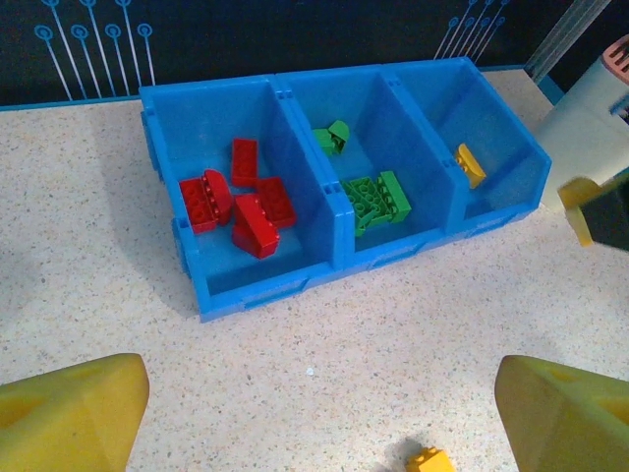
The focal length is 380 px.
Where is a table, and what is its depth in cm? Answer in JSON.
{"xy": [393, 344], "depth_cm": 43.7}
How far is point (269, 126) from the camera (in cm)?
47.5
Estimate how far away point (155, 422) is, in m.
0.350
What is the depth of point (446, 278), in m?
0.497
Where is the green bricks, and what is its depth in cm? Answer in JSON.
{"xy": [378, 202], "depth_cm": 50.9}
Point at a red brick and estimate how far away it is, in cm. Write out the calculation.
Location: (237, 202)
Opposite edges: (256, 195), (256, 256)
Span in the image = 256 - 195 = 61 px
True span ≈ 6.7 cm
Distance from the camera = focal length · true span / span in the image = 380 · 6.7 / 61 = 41.7 cm
